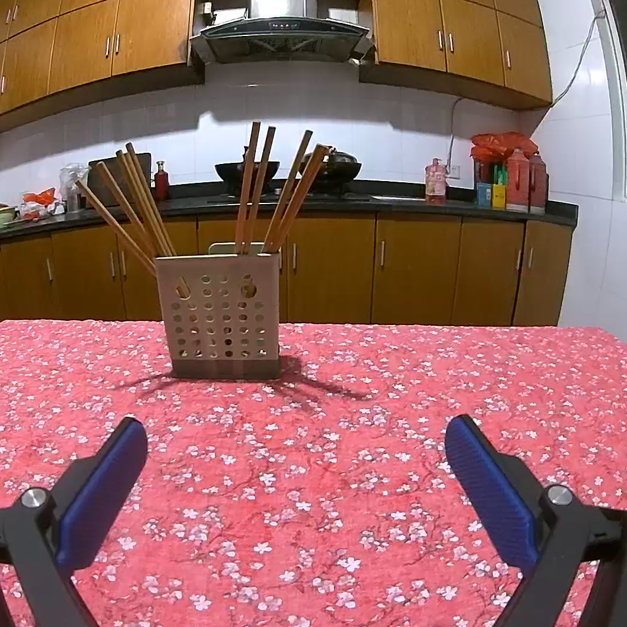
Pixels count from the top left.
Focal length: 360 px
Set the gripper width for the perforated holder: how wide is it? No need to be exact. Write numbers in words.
thirteen centimetres

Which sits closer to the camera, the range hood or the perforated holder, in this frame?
the perforated holder

